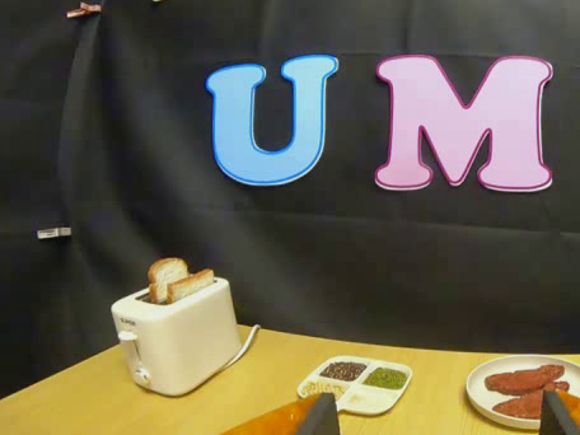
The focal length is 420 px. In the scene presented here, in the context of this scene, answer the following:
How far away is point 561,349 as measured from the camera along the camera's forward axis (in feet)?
2.168

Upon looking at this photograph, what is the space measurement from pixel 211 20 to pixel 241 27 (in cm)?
10.5

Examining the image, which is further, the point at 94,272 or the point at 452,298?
the point at 94,272

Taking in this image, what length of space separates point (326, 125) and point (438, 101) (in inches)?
9.02

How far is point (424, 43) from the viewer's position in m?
0.732

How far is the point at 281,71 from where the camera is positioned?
2.824ft

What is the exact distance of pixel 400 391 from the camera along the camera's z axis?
0.522 meters

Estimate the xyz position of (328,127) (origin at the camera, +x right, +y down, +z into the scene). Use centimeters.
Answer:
(7.1, -20.5, 82.3)

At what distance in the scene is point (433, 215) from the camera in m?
0.749

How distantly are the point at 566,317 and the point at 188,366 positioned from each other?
70.2 centimetres

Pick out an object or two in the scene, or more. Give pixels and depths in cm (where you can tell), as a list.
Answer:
- plate [532,389]: 46.1 cm
- table [68,428]
- divided dish [355,383]: 57.0 cm
- toaster [173,341]: 60.3 cm

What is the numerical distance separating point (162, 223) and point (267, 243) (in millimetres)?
311

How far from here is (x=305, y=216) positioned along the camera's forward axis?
0.859 metres

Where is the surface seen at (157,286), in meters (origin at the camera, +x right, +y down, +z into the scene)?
(-0.227, 0.123, 0.661)

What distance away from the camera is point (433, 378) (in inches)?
21.68

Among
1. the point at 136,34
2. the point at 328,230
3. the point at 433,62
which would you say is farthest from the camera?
the point at 136,34

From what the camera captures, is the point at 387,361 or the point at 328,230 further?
the point at 328,230

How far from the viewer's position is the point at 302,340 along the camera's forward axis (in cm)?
79.0
